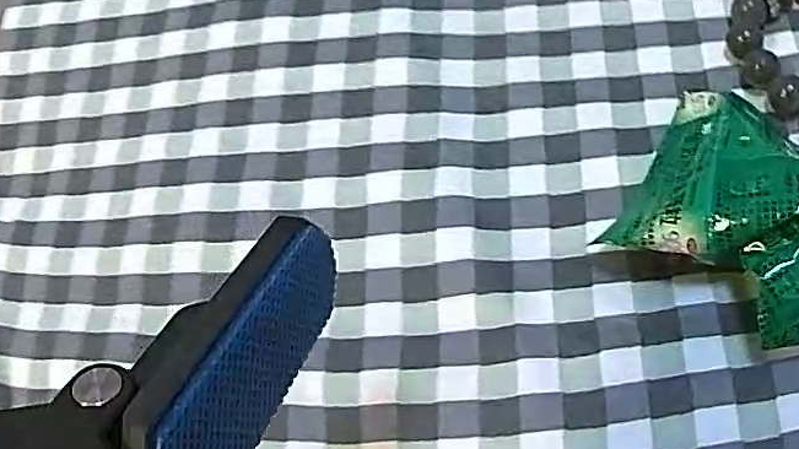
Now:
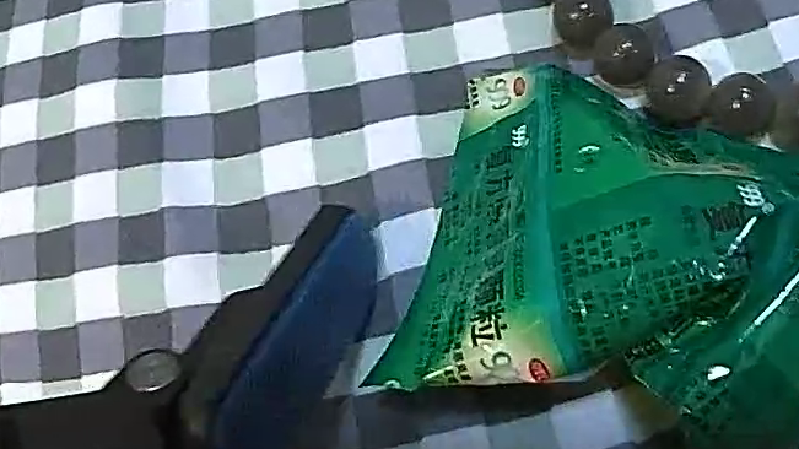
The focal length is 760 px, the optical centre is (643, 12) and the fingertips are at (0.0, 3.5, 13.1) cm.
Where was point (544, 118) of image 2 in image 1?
[722, 119]
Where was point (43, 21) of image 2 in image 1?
[348, 13]
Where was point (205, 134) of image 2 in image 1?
[469, 99]
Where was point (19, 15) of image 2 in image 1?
[327, 7]
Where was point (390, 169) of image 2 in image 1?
[594, 131]
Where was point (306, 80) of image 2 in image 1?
[540, 74]
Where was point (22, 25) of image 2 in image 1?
[331, 14]
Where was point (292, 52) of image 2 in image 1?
[532, 55]
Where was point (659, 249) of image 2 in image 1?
[770, 191]
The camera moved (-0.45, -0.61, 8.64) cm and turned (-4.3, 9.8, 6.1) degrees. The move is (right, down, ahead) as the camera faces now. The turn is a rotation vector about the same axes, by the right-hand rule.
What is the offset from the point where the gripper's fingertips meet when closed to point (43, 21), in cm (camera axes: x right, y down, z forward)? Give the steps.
In image 1: (348, 13)
Lens distortion: too large to triangulate
Estimated depth: about 12.6 cm
Right of the camera: about -13.0 cm
Down from the camera: about 0.2 cm
Offset = (right, down, depth) - fingertips = (-13.0, 0.2, 12.6) - (0.0, 3.5, 13.1) = (-13.0, -3.3, -0.5) cm
Between the fingers? no
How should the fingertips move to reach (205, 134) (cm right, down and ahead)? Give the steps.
In image 1: (469, 99)
Lens distortion: too large to triangulate
Estimated depth: about 12.2 cm
Right of the camera: about -8.1 cm
Down from the camera: about 2.2 cm
Offset = (right, down, depth) - fingertips = (-8.1, 2.2, 12.2) - (0.0, 3.5, 13.1) = (-8.1, -1.3, -0.9) cm
Between the fingers? no
